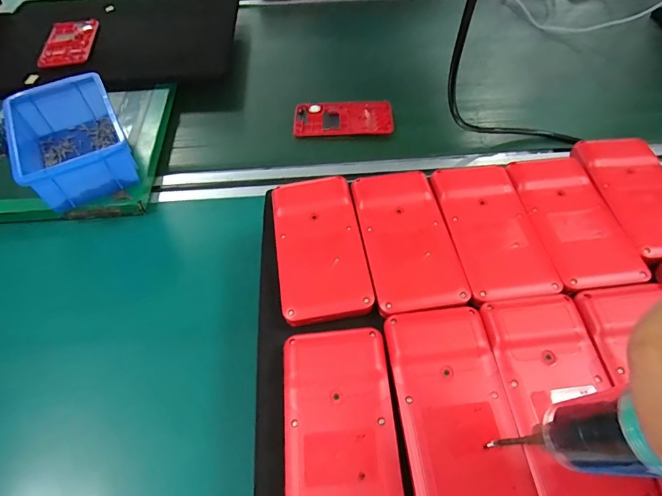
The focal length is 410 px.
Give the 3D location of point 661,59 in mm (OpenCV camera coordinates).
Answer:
(506, -289, 623)

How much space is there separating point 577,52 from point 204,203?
615 mm

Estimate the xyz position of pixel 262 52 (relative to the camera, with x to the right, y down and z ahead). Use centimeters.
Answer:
(-13.3, -38.2, 79.2)

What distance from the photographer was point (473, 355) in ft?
0.800

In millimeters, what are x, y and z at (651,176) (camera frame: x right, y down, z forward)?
(256, -57, 325)

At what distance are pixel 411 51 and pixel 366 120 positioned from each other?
14.27 inches

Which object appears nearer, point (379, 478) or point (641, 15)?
point (379, 478)

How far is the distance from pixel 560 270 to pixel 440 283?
8.5 centimetres

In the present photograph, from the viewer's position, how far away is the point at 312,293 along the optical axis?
275 millimetres

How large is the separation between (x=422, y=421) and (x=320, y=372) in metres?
0.063

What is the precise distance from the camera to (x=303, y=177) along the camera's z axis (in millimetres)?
455

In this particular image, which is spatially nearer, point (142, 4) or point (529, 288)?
point (529, 288)

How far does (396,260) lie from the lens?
0.933ft

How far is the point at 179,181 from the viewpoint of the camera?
0.460 m

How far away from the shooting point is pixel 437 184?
1.065 feet

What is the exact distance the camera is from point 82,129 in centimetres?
46.9

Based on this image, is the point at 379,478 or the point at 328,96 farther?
the point at 328,96

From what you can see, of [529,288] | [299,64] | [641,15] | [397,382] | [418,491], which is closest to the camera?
[418,491]

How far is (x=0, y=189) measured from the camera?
1.416 ft

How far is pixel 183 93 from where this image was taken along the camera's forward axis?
54.8 cm

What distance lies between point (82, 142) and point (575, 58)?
70.6 centimetres

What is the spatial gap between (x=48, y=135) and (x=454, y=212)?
456 mm

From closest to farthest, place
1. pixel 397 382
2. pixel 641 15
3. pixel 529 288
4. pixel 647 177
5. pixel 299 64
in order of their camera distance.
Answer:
pixel 397 382 < pixel 529 288 < pixel 647 177 < pixel 641 15 < pixel 299 64
